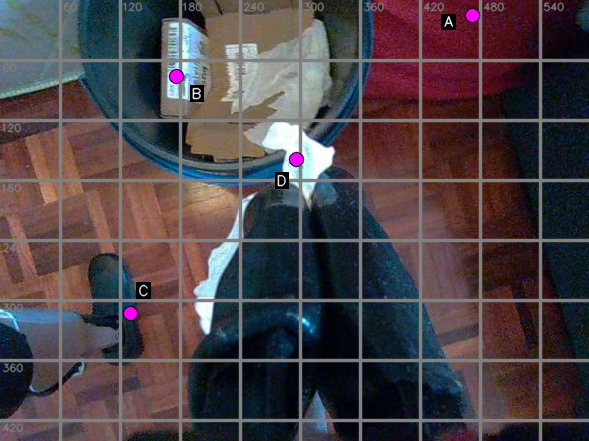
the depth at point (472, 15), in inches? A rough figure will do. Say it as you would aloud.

seventeen inches

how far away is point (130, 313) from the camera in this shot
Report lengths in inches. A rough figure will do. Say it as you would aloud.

twenty-five inches

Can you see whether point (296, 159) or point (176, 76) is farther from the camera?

point (176, 76)

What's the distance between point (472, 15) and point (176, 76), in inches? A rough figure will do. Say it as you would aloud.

fourteen inches

